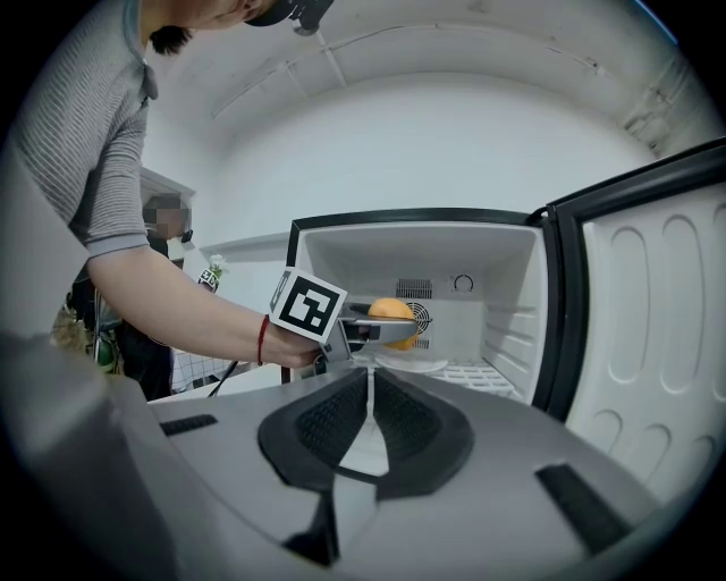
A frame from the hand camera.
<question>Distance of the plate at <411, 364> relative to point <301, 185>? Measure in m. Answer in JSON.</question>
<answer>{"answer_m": 1.324}</answer>
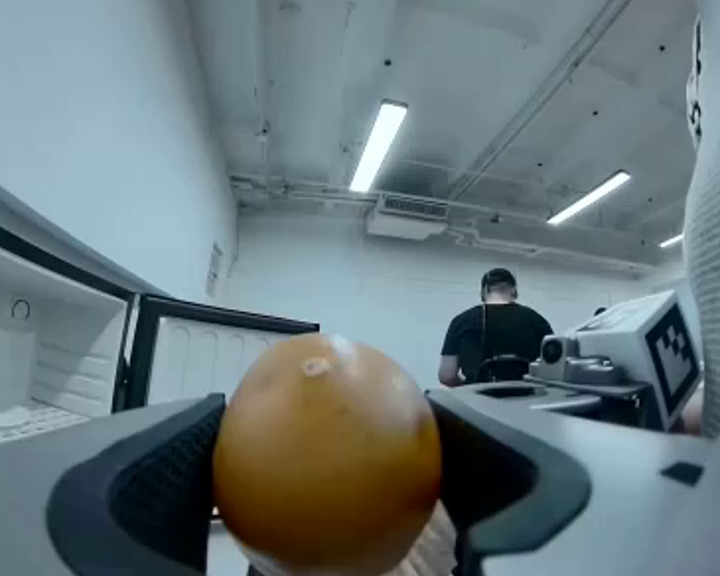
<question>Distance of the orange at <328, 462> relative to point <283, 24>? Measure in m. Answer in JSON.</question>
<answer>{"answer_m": 2.637}</answer>
